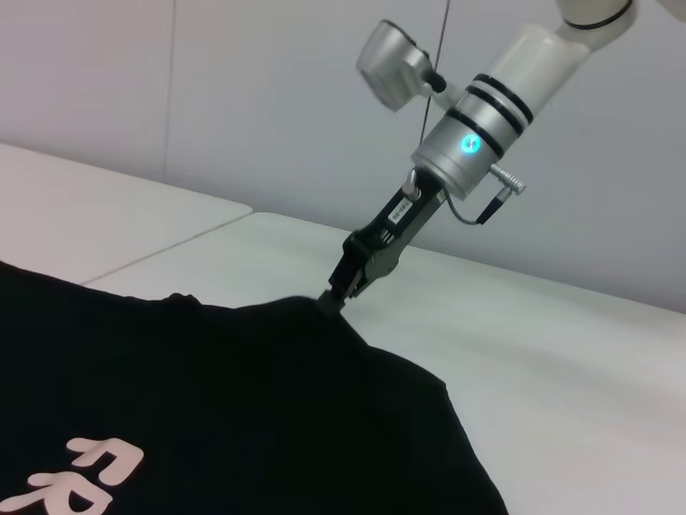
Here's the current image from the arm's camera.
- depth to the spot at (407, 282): 0.71m.
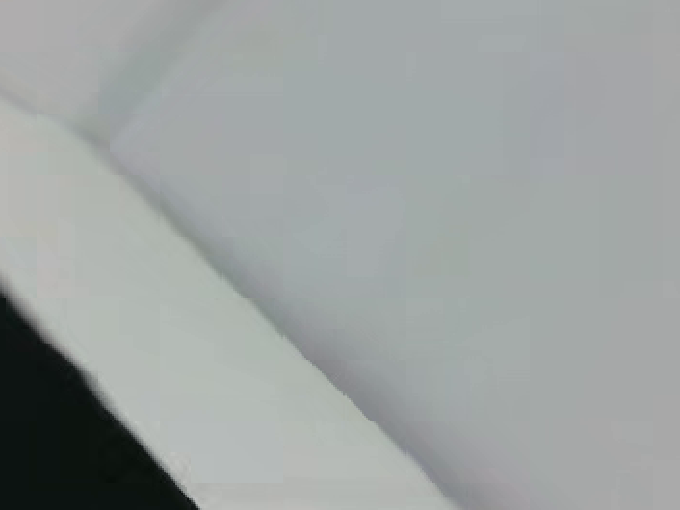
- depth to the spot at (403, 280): 0.95m.
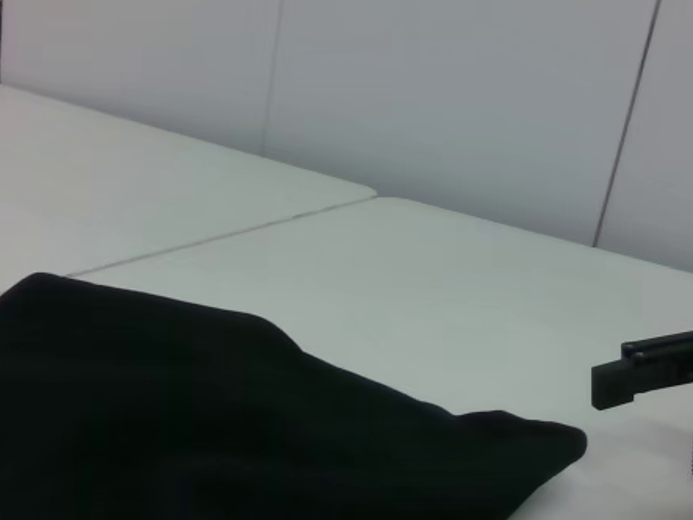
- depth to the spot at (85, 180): 0.80m.
